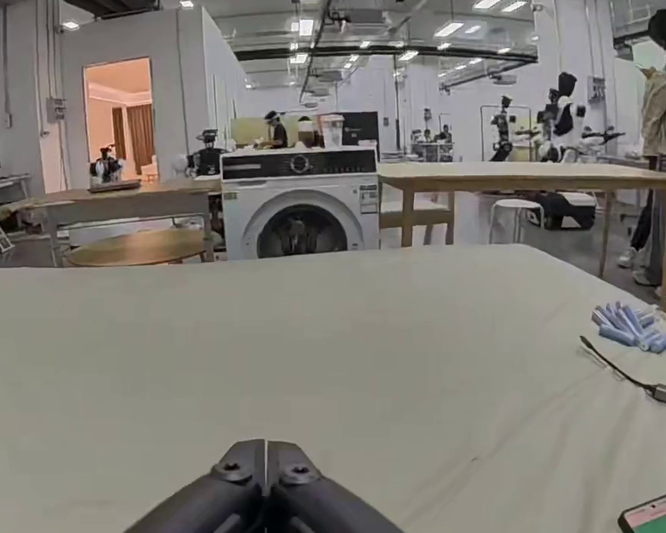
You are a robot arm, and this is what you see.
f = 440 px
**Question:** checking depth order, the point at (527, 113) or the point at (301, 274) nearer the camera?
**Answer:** Pretty sure it's the point at (301, 274).

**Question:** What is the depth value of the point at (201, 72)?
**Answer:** Its depth is about 5.81m.

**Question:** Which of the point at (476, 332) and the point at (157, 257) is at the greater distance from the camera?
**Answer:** My answer is the point at (157, 257).

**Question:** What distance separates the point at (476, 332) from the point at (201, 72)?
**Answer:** Roughly 6.29m in a straight line.

